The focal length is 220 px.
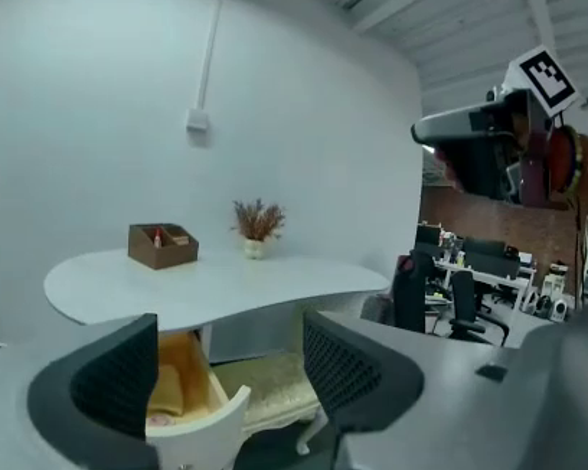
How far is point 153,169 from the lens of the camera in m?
0.762

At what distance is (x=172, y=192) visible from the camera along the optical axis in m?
0.827

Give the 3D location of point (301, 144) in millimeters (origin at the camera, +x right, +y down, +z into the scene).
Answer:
(59, -494, 1158)

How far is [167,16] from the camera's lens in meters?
0.627

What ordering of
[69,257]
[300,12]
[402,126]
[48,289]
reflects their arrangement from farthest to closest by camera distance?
[402,126]
[300,12]
[69,257]
[48,289]

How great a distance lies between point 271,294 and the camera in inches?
23.70

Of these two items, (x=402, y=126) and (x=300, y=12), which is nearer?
(x=300, y=12)

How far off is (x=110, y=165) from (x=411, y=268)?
1615 mm

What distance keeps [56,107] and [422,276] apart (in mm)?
2055

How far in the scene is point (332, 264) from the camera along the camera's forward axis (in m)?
1.084

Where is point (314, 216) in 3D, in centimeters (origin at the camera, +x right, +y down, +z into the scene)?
(12.2, -10.3, 128.2)

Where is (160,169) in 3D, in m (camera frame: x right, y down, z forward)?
(-0.561, -0.279, 0.779)

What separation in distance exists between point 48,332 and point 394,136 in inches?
101.16

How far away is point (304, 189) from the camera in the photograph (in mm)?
1214

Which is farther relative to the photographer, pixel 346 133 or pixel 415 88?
pixel 415 88

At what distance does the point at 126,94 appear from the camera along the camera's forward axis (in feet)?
2.045

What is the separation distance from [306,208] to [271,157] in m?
0.346

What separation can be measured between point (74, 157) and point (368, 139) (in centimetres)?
172.3

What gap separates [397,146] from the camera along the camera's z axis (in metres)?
1.681

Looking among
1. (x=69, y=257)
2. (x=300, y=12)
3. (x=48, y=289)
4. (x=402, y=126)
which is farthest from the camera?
(x=402, y=126)

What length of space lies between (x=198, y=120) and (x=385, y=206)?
1429 mm

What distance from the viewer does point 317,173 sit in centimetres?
124.6

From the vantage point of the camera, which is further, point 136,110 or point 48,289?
point 136,110
